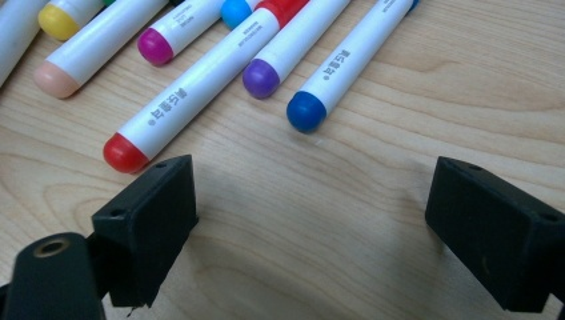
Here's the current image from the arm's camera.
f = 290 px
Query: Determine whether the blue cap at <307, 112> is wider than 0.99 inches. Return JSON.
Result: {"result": false}
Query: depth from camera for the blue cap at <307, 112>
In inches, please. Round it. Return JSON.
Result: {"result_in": 4}
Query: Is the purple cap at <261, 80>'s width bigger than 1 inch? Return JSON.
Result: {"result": false}
